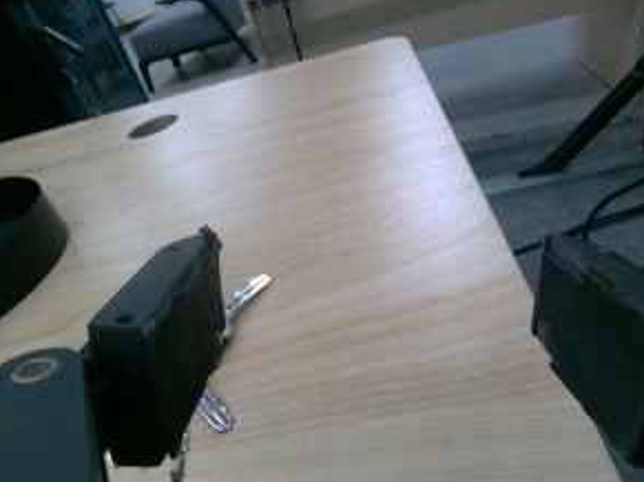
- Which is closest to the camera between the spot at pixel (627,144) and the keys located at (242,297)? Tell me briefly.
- The keys located at (242,297) is nearer.
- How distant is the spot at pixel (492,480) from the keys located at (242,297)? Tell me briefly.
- 12.4 cm
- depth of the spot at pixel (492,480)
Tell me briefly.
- 12.3 cm, roughly.
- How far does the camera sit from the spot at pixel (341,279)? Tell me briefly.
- Its depth is about 20.4 cm.
